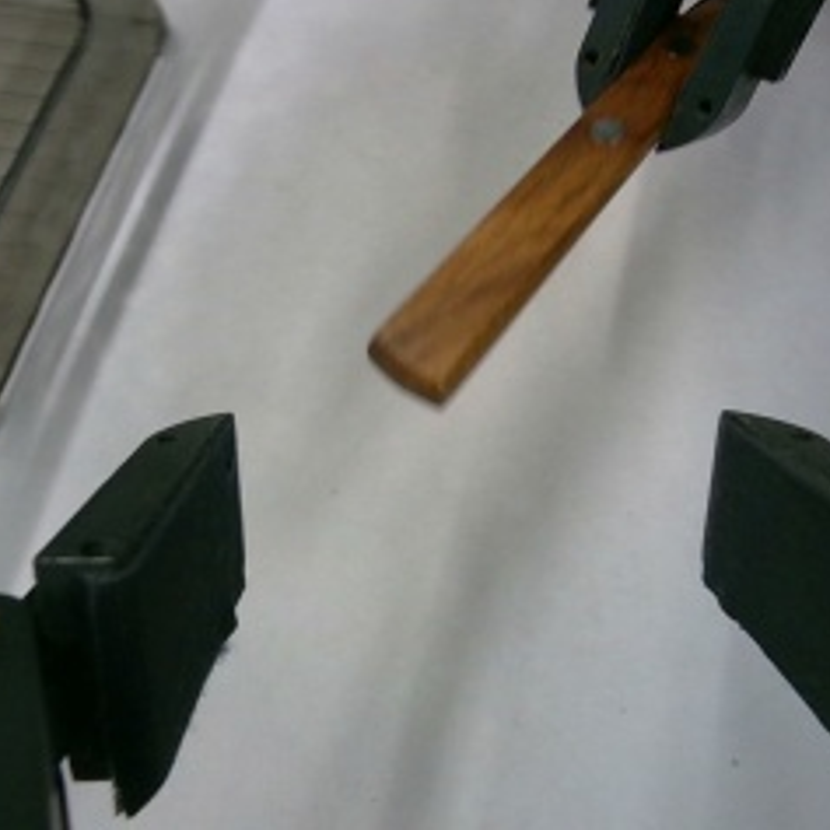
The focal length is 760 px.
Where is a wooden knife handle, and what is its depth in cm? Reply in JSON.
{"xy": [446, 327], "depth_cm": 12.5}
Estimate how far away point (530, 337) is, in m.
0.194
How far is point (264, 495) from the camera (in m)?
0.185
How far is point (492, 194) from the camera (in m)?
0.211
